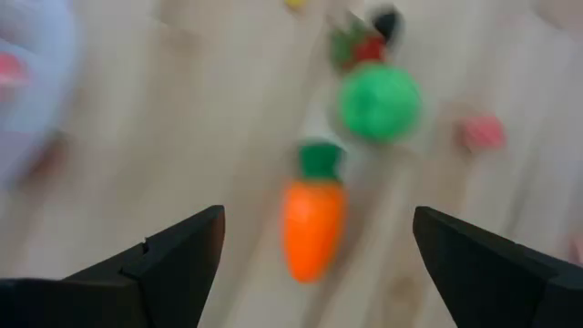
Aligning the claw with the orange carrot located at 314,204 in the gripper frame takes 0.2 cm to the right and 2.9 cm down.
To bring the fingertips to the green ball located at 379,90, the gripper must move 4.3 cm to the right, 3.7 cm up and 9.4 cm forward.
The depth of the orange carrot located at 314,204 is 18.3 cm.
